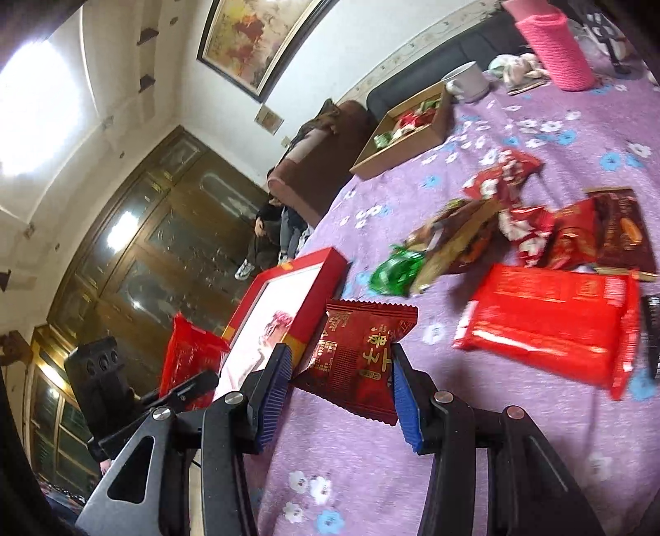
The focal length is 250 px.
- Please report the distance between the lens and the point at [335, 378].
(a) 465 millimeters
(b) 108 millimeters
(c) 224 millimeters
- (b) 108 millimeters
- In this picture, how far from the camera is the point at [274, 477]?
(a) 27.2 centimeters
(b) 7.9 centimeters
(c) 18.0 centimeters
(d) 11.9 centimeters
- (c) 18.0 centimeters
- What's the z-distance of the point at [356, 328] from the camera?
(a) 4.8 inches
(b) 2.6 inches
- (a) 4.8 inches
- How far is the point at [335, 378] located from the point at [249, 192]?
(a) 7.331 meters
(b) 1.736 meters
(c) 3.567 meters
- (c) 3.567 meters
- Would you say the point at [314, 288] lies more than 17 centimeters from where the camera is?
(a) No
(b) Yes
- (b) Yes
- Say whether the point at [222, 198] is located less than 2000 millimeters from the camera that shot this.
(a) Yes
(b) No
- (b) No
